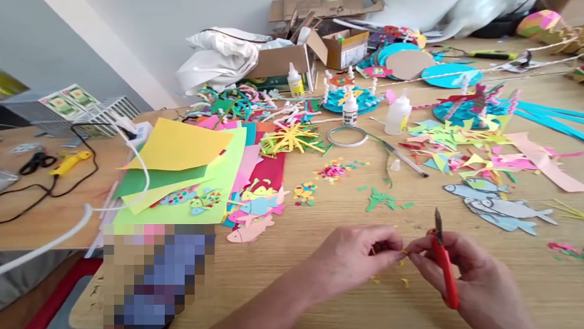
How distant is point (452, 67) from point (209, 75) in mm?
697

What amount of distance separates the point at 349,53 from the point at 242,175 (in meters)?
0.67

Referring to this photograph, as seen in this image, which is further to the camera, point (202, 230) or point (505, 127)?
point (505, 127)

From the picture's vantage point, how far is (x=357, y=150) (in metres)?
0.46

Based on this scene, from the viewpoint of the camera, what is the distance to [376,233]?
23.3 cm

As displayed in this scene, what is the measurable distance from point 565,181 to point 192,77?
0.82 m

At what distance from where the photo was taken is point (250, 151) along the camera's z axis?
1.673 feet

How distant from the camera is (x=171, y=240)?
372 millimetres

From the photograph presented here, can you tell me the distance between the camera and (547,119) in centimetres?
43.1

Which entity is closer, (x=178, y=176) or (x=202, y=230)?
(x=202, y=230)

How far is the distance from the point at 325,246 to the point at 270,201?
183 mm

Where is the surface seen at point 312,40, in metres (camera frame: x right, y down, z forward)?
(0.059, -0.484, 0.621)

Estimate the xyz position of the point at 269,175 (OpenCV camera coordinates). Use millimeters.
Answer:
(-46, 28, 451)

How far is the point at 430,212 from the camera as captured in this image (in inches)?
13.55

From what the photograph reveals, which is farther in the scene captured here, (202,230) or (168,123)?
(168,123)

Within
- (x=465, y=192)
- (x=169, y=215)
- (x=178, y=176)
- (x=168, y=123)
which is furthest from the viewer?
(x=168, y=123)

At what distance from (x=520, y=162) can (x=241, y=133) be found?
1.804 feet

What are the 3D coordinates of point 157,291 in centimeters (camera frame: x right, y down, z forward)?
(-21.5, 26.9, 38.1)

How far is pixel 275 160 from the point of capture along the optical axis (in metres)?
0.48

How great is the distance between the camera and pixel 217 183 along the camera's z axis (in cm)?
45.3

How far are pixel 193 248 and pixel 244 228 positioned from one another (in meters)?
0.09

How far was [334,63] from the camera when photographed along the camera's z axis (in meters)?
0.76

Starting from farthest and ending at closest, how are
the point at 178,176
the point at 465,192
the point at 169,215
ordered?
the point at 178,176, the point at 169,215, the point at 465,192
